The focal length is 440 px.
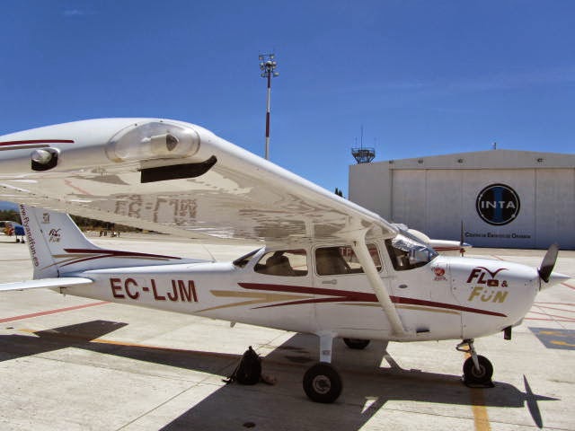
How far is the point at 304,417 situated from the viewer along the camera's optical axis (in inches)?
178

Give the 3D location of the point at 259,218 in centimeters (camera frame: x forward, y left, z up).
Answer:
(437, 28, -3)

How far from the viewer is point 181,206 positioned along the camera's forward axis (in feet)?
11.6

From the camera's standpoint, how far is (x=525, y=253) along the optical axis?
36625mm

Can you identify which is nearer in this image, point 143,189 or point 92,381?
point 143,189

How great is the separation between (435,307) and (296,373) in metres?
2.03

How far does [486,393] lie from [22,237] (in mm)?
42724

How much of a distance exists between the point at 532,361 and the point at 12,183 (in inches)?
275

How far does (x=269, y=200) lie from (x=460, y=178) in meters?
48.7

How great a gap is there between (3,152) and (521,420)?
198 inches

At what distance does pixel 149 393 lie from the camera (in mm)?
5102

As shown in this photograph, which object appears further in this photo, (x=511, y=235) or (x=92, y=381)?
(x=511, y=235)

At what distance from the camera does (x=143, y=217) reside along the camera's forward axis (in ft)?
12.9

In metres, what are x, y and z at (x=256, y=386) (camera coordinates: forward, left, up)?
(5.41, 0.38, -2.09)

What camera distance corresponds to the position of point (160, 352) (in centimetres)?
686

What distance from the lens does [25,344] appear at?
7039mm

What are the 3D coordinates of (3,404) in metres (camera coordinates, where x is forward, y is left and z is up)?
(4.71, 3.02, -2.01)

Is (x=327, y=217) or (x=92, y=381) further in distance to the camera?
(x=92, y=381)

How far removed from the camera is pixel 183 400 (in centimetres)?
493

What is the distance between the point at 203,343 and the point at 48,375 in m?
2.41

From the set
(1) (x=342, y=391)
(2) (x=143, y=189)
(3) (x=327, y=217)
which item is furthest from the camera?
(1) (x=342, y=391)

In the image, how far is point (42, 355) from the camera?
6469 mm

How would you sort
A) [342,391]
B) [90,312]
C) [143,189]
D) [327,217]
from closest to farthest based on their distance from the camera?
1. [143,189]
2. [327,217]
3. [342,391]
4. [90,312]
